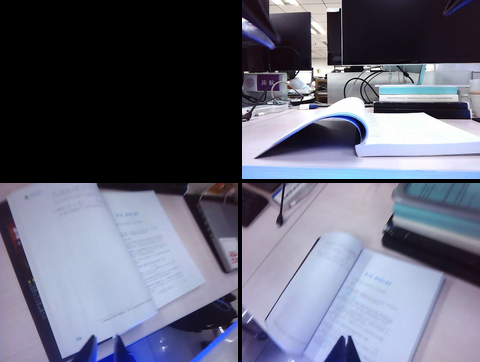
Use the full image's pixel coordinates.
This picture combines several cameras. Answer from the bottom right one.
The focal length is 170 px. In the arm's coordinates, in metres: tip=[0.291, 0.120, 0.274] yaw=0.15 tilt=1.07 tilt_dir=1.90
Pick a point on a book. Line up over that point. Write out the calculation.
Book: at (372, 302)
Spot straight below the gripper: (399, 356)
Offset right in the picture ~ -0.046 m
Offset up in the picture ~ 0.095 m
Picture right, in the arm's axes = (cos(yaw), sin(yaw)) = (cos(0.15), sin(0.15)) = (0.989, 0.149)
Picture up, in the arm's axes = (-sin(yaw), cos(yaw)) = (-0.149, 0.989)
Move = offset right * picture right + offset up * picture up = -0.046 * (0.989, 0.149) + 0.095 * (-0.149, 0.989) = (-0.060, 0.087) m
New position = tip + move = (0.291, 0.120) + (-0.060, 0.087) = (0.231, 0.207) m
Length of the move = sqrt((-0.060)**2 + 0.087**2) = 0.106 m
Lined up before the move (within 0.02 m)? 0.106 >= 0.02, so no
